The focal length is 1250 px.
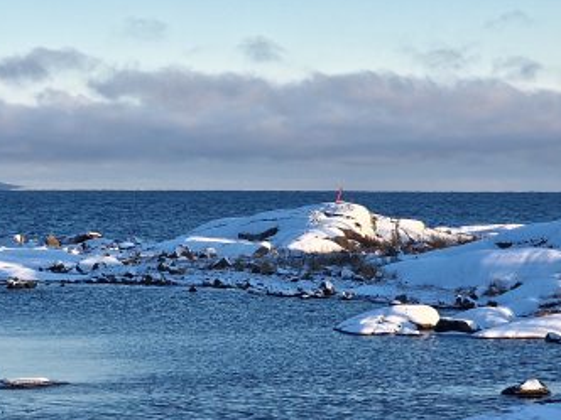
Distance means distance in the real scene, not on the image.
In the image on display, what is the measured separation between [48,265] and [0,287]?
27.8ft

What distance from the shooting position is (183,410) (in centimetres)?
2280

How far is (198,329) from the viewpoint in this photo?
37284 mm

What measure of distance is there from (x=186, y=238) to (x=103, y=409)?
43465 millimetres

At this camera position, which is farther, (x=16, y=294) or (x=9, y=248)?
(x=9, y=248)

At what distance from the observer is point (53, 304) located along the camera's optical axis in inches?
1756

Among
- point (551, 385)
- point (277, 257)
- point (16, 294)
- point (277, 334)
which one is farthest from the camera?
point (277, 257)

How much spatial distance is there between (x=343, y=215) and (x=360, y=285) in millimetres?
13359

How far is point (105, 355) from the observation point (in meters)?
30.7

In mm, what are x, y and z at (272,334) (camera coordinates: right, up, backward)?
(-224, -3633, -36242)

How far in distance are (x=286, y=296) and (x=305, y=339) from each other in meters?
15.1

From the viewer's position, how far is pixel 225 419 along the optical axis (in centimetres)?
2210

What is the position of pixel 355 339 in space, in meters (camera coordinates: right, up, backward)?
(2.11, -3.69, -35.59)

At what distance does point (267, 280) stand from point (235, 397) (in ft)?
98.2

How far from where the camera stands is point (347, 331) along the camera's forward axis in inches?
1474

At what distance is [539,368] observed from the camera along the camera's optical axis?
29951 millimetres

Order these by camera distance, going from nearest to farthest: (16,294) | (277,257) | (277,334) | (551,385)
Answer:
(551,385) < (277,334) < (16,294) < (277,257)

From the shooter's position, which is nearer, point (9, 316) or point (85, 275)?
point (9, 316)

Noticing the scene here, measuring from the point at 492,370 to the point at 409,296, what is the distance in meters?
19.5

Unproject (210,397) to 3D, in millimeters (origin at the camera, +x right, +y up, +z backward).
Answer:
(-1383, -3721, -24592)

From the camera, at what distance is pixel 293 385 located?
26.5m

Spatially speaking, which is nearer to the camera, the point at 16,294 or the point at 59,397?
the point at 59,397

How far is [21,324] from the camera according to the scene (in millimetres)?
37680
